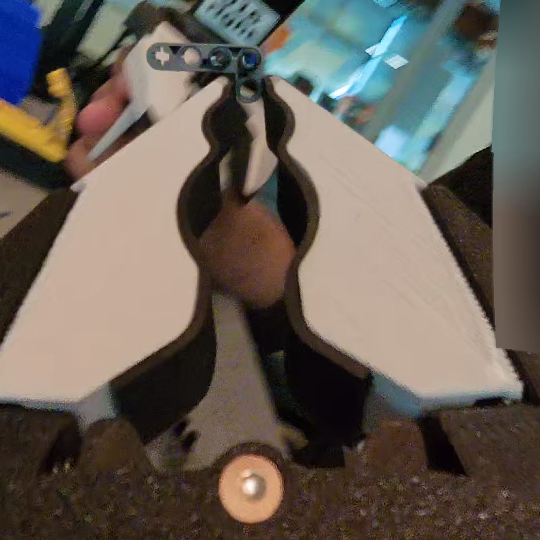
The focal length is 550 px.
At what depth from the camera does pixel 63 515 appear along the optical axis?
56mm

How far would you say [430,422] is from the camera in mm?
69

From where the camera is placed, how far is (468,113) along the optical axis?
310.1cm

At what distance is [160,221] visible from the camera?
0.09 metres

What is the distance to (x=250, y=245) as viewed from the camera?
45.0 cm

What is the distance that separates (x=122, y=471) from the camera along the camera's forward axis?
0.200 ft

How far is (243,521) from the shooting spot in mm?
58

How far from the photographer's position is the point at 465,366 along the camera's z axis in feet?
0.24

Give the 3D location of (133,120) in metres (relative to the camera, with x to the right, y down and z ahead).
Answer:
(-0.052, -0.058, 0.200)

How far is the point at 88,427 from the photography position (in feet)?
0.22
